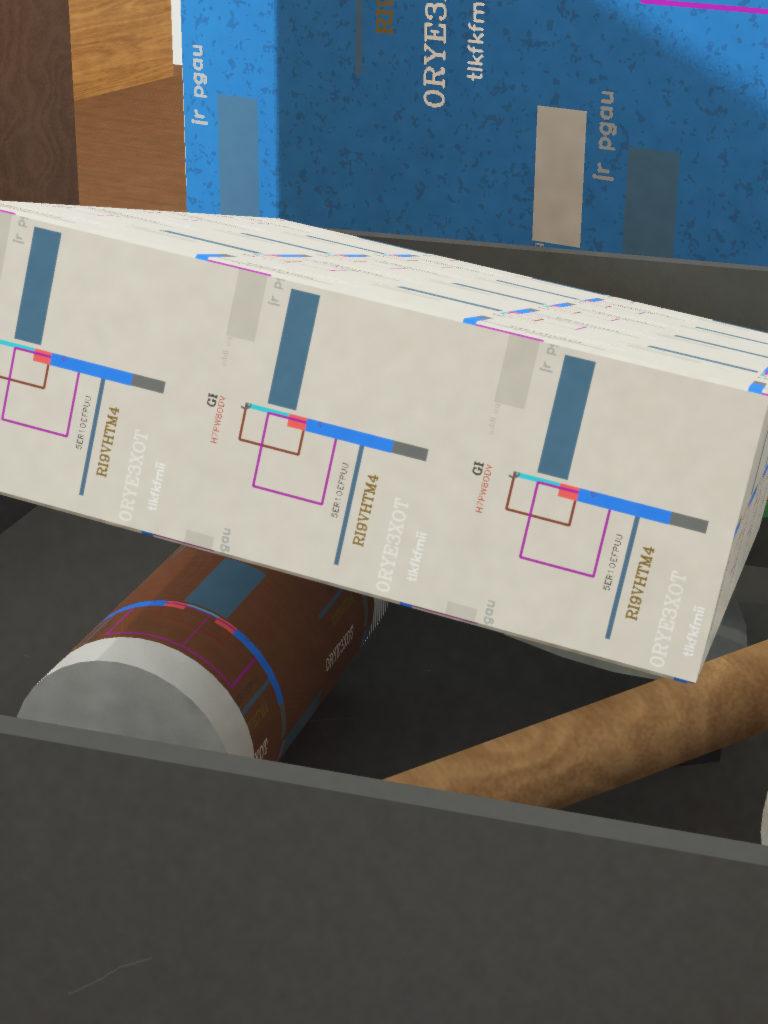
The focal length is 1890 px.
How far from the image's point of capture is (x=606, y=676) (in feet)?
2.113

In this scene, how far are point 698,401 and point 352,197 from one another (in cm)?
73.5

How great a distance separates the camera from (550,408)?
35.6cm

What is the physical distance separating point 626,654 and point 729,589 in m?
0.065

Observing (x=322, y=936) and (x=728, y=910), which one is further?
(x=322, y=936)

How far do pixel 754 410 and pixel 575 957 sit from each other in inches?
4.16

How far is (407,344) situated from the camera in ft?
1.184

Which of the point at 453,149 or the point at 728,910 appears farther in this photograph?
the point at 453,149

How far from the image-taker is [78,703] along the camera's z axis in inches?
20.26

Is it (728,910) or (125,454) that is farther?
(125,454)

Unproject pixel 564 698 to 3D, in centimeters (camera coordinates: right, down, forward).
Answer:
(6.0, 6.2, 62.9)

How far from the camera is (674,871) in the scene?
33.3 cm

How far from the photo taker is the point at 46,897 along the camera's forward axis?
1.245 ft

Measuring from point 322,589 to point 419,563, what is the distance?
0.219 metres

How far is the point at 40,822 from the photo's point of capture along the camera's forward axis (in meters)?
0.373

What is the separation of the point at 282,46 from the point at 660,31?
230mm

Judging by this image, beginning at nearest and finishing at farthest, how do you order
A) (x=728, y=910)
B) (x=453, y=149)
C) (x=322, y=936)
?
(x=728, y=910)
(x=322, y=936)
(x=453, y=149)

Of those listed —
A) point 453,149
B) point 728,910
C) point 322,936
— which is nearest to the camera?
point 728,910

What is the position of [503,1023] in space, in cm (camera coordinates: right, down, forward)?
(2.3, 9.7, 35.6)

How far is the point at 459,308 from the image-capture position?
0.380 meters

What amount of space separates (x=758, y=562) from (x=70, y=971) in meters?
0.410

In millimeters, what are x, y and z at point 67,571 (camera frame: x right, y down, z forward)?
(-121, 23, 720)

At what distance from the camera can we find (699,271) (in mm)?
694
